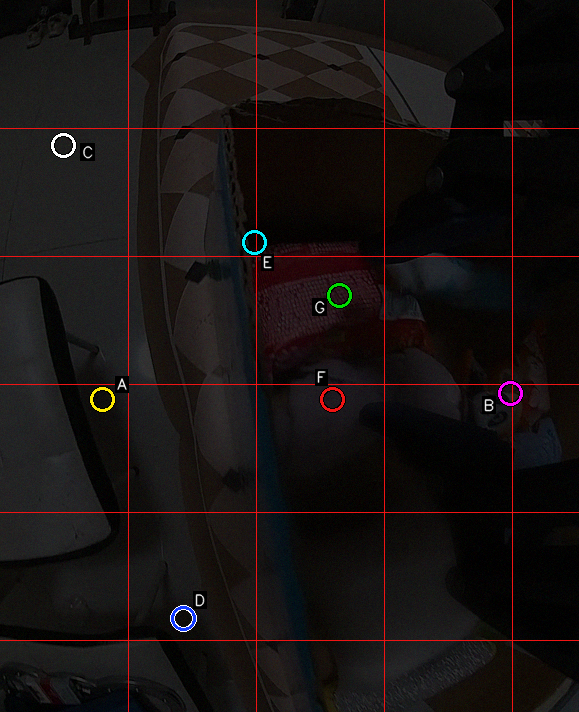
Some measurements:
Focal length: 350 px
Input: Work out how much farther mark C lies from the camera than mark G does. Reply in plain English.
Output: From the camera, mark C is more distant than mark G by 679mm.
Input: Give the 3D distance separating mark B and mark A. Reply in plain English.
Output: Straight-line distance, mark B to mark A: 782mm.
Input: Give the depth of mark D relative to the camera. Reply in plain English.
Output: From the lens, mark D is about 649mm away.
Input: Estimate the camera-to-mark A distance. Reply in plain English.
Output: Mark A has a depth from the camera of 722mm.
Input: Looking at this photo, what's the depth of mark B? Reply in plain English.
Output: The camera sees mark B at a depth of 176mm.
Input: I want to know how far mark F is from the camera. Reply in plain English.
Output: Mark F has a depth from the camera of 149mm.
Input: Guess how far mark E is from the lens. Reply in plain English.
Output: Mark E sits 177mm from the camera.
